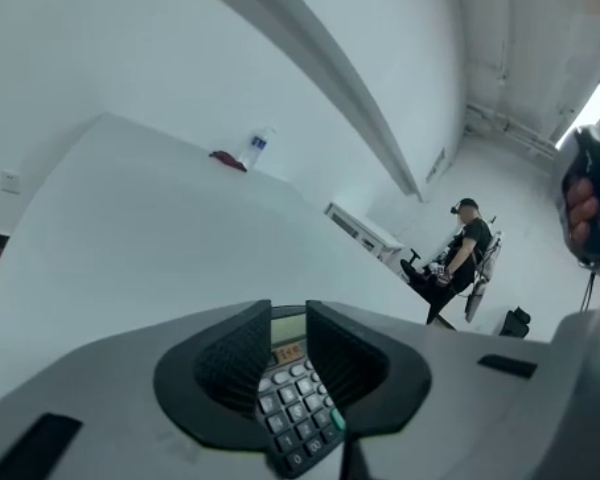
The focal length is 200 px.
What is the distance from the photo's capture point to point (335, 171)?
4.001 feet

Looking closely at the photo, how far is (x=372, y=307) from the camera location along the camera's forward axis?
0.402 metres

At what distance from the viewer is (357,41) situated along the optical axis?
56.5 centimetres

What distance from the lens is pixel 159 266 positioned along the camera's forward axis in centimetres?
20.2

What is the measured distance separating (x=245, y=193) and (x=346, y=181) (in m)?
1.007

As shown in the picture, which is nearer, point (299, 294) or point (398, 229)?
point (299, 294)

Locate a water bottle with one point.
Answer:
(262, 146)

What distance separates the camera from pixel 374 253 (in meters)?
1.237

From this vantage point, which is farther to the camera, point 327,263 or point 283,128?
point 283,128

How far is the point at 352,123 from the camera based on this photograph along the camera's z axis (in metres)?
1.031

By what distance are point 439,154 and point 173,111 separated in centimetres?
263.2

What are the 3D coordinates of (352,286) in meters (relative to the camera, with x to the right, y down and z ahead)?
(0.115, 0.104, 0.441)

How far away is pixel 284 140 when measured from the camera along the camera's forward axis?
33.57 inches

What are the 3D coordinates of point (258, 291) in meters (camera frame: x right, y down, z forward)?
(-0.056, 0.072, 0.271)

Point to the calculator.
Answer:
(294, 402)

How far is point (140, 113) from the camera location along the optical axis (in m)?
0.436

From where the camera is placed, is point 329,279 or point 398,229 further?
point 398,229

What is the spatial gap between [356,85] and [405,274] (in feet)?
7.064

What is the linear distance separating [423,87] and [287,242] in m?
1.496
